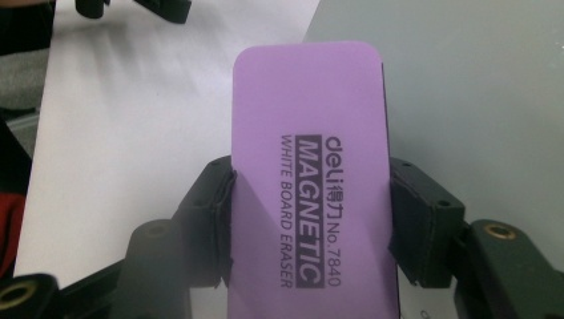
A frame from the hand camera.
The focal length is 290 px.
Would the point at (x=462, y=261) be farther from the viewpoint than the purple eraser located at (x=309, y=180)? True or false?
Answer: False.
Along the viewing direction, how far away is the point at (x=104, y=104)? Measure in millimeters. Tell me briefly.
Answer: The range from the camera to the point at (x=104, y=104) is 238 millimeters.
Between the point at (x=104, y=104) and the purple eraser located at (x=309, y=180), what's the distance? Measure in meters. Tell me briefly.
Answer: Straight-line distance, the point at (x=104, y=104) to the purple eraser located at (x=309, y=180): 0.221 meters.
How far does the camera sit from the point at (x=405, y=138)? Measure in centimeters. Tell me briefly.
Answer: From where the picture was taken, the point at (x=405, y=138) is about 14.1 centimeters away.
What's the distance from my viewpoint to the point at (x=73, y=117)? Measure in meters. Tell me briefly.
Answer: The point at (x=73, y=117) lies at roughly 0.229 meters from the camera.
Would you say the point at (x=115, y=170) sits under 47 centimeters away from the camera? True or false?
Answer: True.
